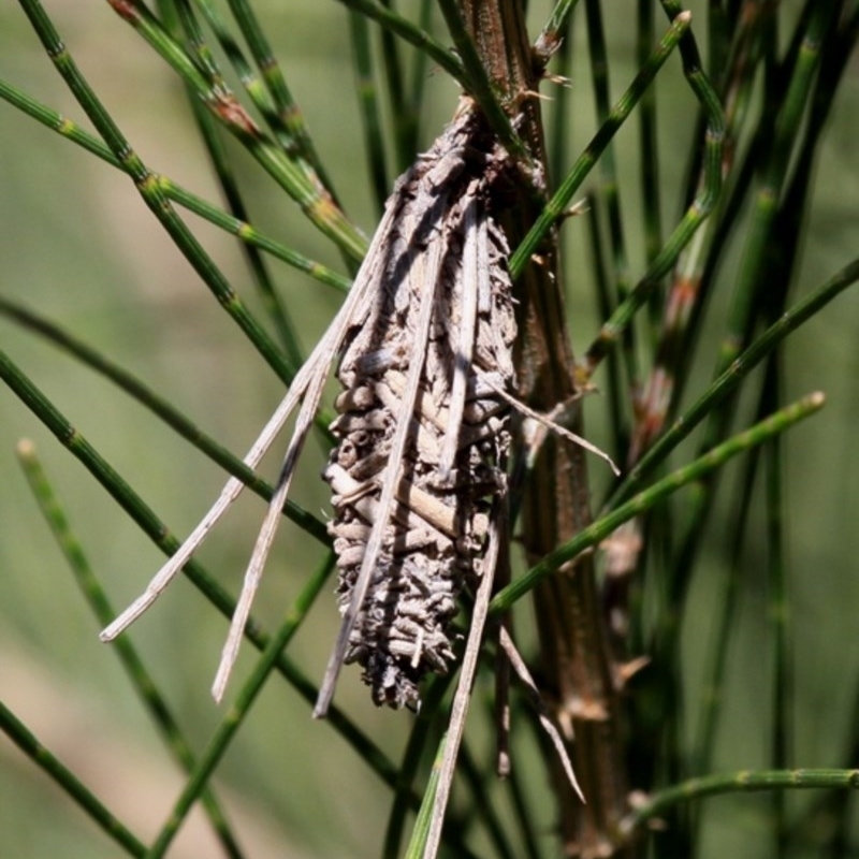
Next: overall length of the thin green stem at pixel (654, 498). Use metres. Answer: 0.025 metres
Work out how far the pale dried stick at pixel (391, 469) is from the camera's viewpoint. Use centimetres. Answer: 12.3 centimetres
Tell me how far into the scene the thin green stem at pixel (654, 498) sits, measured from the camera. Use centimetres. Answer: 13.0 centimetres
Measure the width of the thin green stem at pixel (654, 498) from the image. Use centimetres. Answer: 0.1 centimetres
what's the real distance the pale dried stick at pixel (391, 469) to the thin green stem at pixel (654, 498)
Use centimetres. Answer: 1.8 centimetres
